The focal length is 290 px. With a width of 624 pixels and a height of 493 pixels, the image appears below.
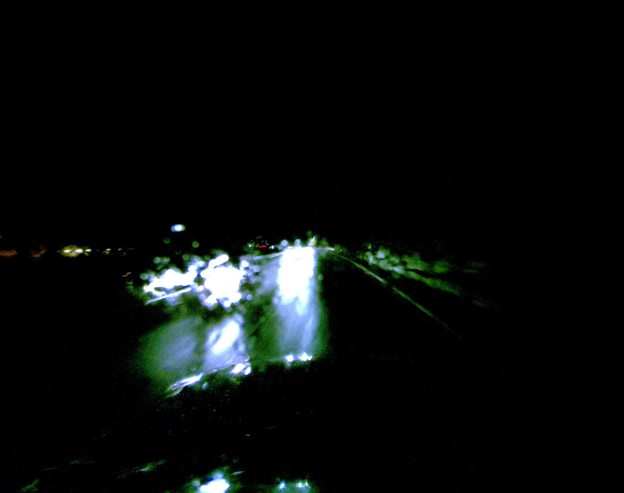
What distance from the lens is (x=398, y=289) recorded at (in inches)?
360

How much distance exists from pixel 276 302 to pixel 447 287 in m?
4.54

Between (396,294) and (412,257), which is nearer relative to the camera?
(396,294)

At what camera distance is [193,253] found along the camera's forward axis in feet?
26.5

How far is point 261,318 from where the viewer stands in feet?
20.5

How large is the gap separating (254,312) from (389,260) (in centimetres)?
1020

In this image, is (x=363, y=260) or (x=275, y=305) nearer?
(x=275, y=305)

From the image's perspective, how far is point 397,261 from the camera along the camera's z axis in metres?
12.9

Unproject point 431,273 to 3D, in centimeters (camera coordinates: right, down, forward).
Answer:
(384, 84, 893)

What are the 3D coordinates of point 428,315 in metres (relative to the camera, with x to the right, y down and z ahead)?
(2.44, 1.43, 5.83)

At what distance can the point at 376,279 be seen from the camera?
12.3m

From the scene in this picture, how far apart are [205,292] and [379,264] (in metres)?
12.3

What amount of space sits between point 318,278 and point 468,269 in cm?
736

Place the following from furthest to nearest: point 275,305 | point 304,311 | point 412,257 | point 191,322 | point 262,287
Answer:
point 412,257 > point 262,287 > point 191,322 > point 275,305 > point 304,311

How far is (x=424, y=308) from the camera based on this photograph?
21.5ft

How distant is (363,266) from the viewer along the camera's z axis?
18.7 meters

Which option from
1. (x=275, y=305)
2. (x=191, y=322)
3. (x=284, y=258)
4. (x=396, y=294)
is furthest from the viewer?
(x=284, y=258)

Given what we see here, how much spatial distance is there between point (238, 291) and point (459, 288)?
581cm

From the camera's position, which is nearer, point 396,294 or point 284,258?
point 396,294

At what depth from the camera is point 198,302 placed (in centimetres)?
798

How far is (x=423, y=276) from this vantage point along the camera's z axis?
31.4 feet

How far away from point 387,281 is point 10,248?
40577 mm

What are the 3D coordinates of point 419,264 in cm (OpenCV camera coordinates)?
(393, 64, 1020)
